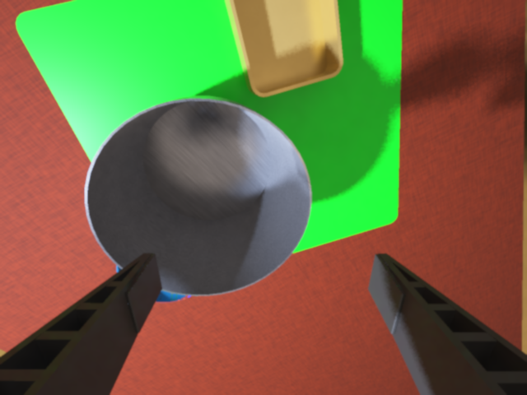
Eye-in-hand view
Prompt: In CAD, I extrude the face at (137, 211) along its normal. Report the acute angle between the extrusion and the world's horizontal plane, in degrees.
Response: 4

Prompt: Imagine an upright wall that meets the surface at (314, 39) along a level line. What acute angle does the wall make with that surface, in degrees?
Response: 90

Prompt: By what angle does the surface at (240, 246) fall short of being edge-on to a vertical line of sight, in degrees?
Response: 3

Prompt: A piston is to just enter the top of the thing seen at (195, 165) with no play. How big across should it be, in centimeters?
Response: 12.7

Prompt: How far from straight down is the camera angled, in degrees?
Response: 27

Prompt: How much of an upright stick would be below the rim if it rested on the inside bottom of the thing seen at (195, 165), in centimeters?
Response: 9.4

